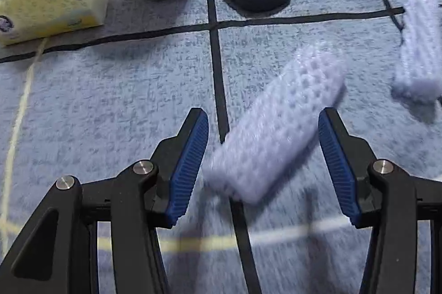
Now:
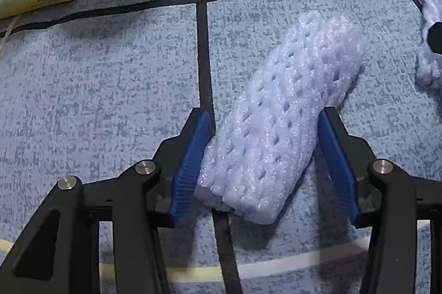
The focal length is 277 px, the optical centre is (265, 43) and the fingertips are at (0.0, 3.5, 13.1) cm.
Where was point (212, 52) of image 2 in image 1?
[224, 70]
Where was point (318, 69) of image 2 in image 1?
[311, 84]
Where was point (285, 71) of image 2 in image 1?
[285, 87]
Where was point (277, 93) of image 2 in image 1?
[278, 104]
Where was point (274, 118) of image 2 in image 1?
[275, 122]
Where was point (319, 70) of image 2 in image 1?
[311, 86]
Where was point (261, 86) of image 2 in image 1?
[266, 99]
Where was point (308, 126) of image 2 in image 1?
[302, 128]
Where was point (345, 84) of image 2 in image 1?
[333, 94]
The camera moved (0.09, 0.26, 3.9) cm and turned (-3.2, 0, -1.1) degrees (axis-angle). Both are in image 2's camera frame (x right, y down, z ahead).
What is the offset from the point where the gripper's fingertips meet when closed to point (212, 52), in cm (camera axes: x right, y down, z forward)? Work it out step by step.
Match in image 1: (224, 70)
Lens distortion: small
Corrected for the turn = (224, 70) rotated by (3.2, 0, 1.1) degrees = (224, 54)
Shift in x = 224 - 212 = 12 px
Pixels from centre = 224 - 265 = -41 px
Depth = (focal length * move right - pixels from centre * move ahead) / shift = (277 * 0.09 - (-41) * 3.9) / 12 = (24.93 - (-159.9)) / 12 = 184.83 / 12 = 15.4 cm
Right of the camera = (x - centre x) * depth / focal length = (212 - 265) * 15.4 / 277 = -2.9 cm
Down from the camera = (y - centre y) * depth / focal length = (52 - 43) * 15.4 / 277 = 0.5 cm
From the fingertips = (right, down, depth) - fingertips = (-2.9, 0.5, 15.4) - (0.0, 3.5, 13.1) = (-2.9, -3.0, 2.3) cm
Would the fingertips close on that exact spot? no
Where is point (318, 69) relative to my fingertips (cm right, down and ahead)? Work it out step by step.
Match in image 1: (311, 84)
Lens distortion: small
Corrected for the turn = (311, 84) rotated by (3.2, 0, 1.1) degrees = (310, 69)
Shift in x = 310 - 318 = -8 px, too small to triangulate
Depth: about 12.7 cm
Right of the camera = (x - centre x) * depth / focal length = (318 - 265) * 12.7 / 277 = 2.4 cm
Down from the camera = (y - centre y) * depth / focal length = (69 - 43) * 12.7 / 277 = 1.2 cm
From the fingertips = (right, down, depth) - fingertips = (2.4, 1.2, 12.7) - (0.0, 3.5, 13.1) = (2.4, -2.3, -0.4) cm
Would the fingertips close on that exact spot? no
